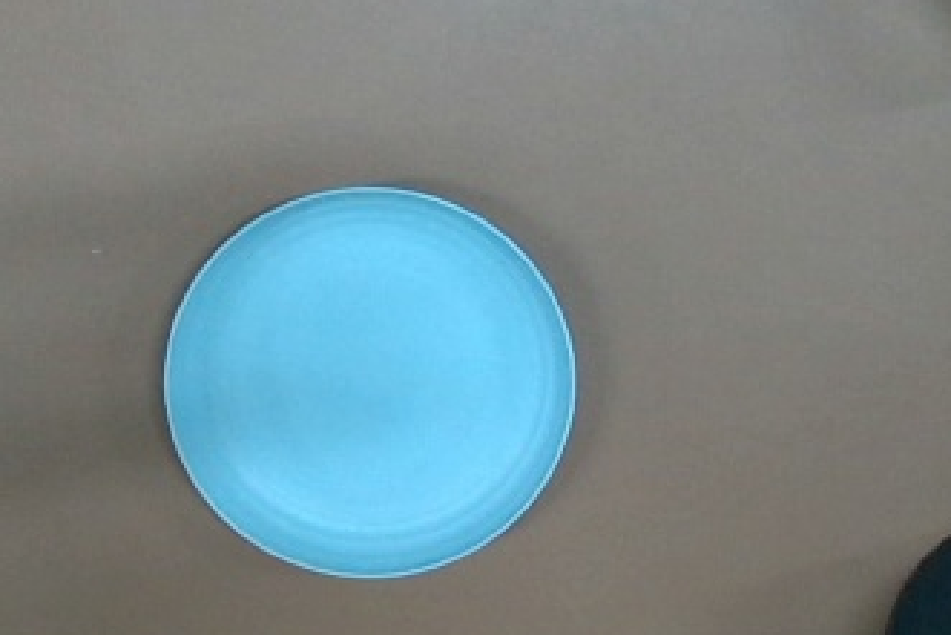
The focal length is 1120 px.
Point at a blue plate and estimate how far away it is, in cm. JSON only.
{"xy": [372, 349], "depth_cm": 56.1}
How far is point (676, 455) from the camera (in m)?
0.578
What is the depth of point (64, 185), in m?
0.540
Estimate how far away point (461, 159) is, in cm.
54.1
